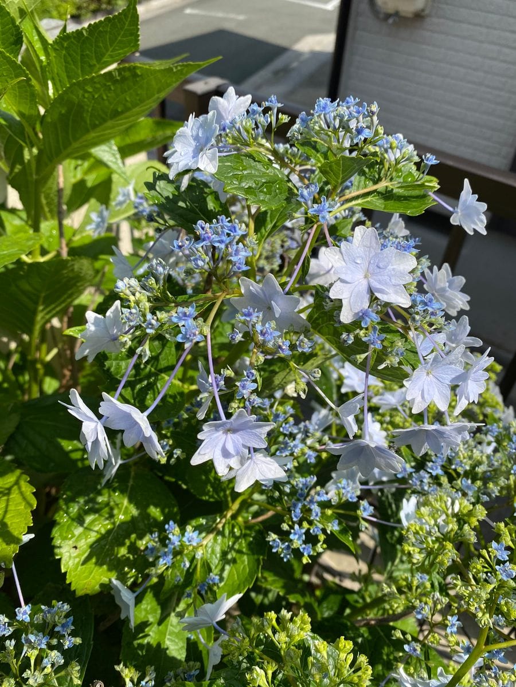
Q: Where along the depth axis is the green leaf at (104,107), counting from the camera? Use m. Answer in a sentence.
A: The camera sees the green leaf at (104,107) at a depth of 0.503 m.
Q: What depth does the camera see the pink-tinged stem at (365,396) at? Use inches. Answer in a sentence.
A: Along the camera's viewing axis, the pink-tinged stem at (365,396) is 16.2 in out.
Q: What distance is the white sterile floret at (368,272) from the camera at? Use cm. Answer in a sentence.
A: Looking through the camera, the white sterile floret at (368,272) is about 39.6 cm away.
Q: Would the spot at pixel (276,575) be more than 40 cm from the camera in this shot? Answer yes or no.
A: yes
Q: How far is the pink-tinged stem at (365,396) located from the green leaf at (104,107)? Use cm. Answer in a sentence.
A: The pink-tinged stem at (365,396) and the green leaf at (104,107) sit about 24.6 cm from each other.
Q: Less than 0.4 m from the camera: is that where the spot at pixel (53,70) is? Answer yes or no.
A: no
